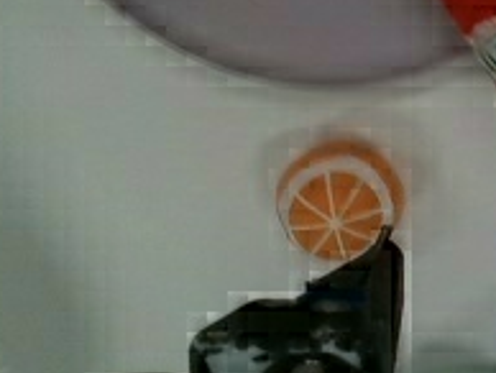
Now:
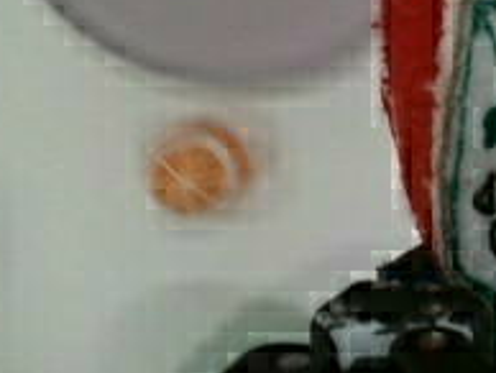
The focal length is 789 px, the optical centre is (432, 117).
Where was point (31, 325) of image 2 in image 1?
out of view
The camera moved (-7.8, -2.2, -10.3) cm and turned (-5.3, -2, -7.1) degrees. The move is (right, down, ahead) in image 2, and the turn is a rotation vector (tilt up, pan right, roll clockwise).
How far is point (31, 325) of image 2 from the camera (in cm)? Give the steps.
In image 1: out of view, so can't triangulate
Estimated depth ≈ 40.8 cm
